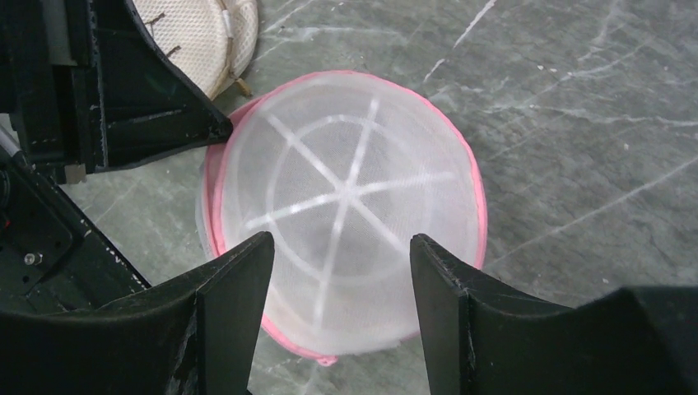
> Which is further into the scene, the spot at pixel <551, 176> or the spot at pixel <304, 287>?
the spot at pixel <551, 176>
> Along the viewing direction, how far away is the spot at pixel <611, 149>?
about 28.3cm
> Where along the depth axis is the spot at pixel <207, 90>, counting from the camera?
about 29.9cm
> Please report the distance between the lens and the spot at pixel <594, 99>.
about 29.1cm
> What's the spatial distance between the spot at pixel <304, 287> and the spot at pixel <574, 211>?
about 22.3cm
